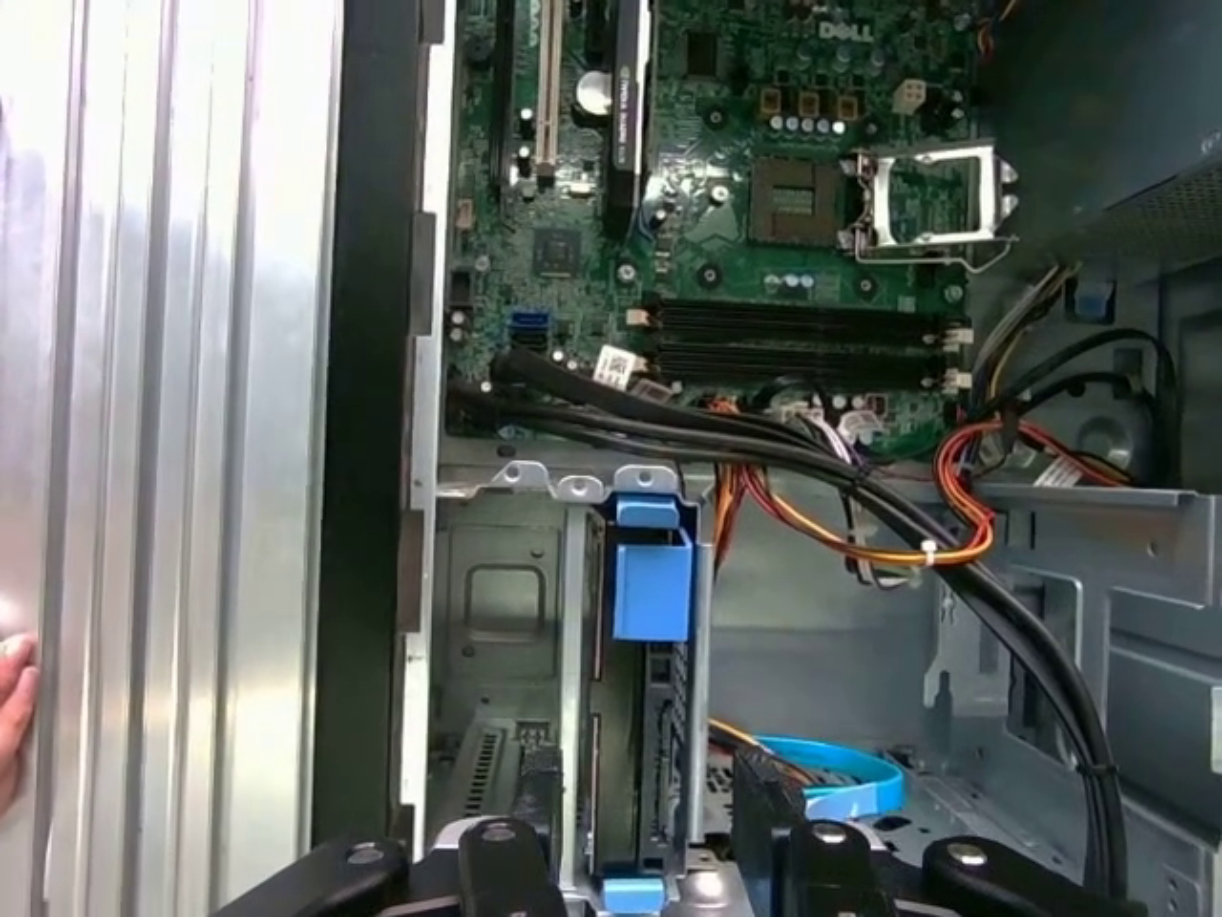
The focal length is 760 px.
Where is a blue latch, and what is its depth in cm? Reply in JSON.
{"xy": [655, 558], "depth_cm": 21.2}
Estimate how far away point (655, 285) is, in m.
0.354
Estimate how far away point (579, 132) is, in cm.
35.0
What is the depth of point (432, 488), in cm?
19.9
